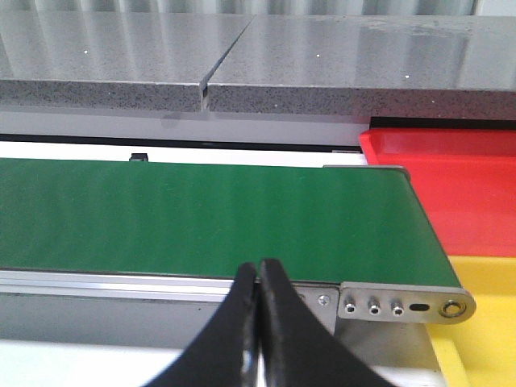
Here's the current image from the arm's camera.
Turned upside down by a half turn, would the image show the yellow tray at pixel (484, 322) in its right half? No.
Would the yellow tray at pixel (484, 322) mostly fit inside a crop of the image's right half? Yes.
